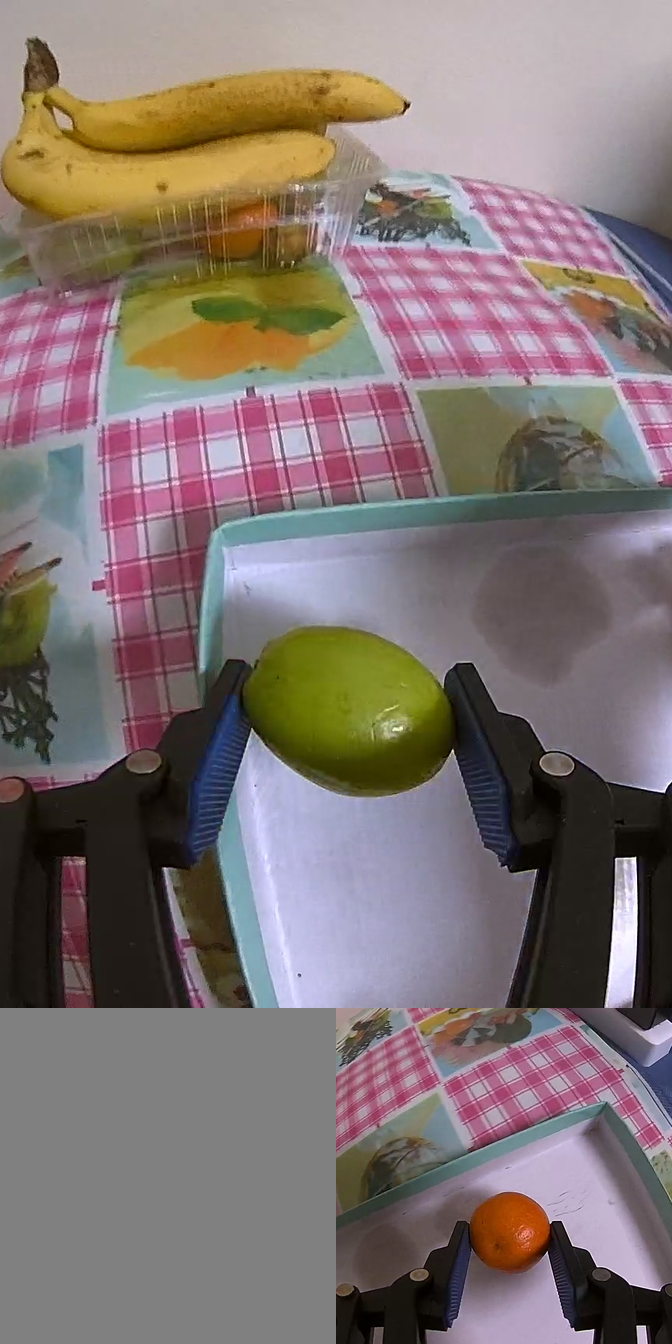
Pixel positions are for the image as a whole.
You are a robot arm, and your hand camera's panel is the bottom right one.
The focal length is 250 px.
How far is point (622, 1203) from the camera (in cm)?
14.4
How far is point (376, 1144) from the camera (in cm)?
17.8
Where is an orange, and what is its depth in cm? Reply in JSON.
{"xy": [510, 1238], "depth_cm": 10.4}
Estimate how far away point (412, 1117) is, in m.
0.181
